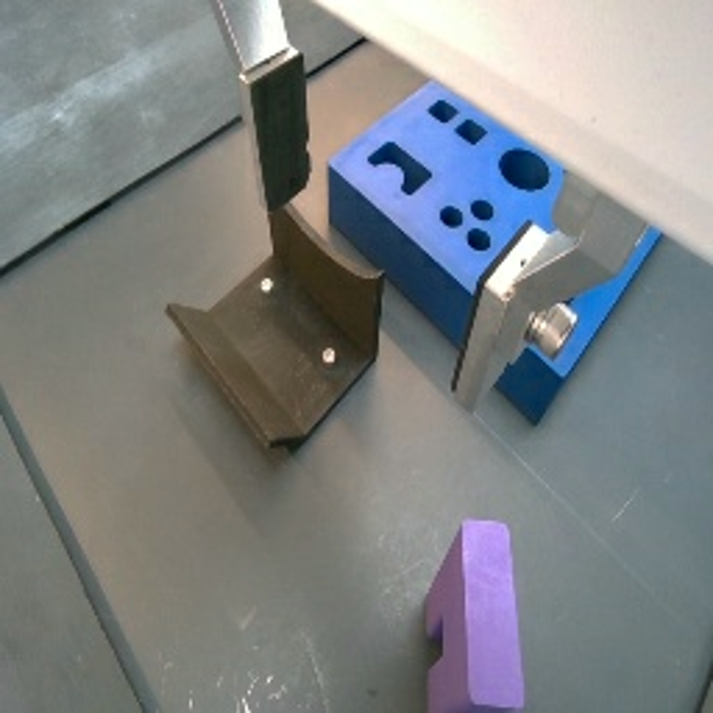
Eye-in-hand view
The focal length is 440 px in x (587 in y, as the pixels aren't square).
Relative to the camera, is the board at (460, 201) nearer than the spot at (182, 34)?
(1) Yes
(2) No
1
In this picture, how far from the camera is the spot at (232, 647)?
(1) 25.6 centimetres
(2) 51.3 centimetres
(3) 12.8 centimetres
1
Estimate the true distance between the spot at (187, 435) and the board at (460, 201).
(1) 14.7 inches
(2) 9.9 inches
2
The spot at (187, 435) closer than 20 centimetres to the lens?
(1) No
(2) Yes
1
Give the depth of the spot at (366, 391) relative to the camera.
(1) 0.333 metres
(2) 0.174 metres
1
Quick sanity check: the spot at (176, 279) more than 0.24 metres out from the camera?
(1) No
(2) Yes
2
